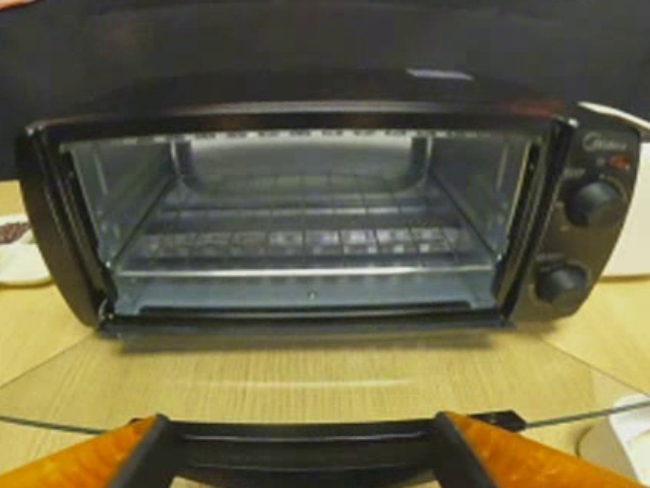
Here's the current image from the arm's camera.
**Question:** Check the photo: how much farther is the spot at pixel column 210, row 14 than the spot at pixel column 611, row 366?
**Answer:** 35.7 cm.

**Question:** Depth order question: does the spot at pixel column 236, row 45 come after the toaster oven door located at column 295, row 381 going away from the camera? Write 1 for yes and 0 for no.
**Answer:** 1

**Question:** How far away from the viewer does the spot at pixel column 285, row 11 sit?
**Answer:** 69.0 cm.

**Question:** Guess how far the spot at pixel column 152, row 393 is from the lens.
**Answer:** 31.2 cm.

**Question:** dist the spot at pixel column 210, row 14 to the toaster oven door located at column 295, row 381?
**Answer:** 65.6 cm.

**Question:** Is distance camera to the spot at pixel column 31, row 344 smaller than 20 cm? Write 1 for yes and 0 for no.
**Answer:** 0

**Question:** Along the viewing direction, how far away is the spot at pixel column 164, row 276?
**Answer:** 39.4 cm.

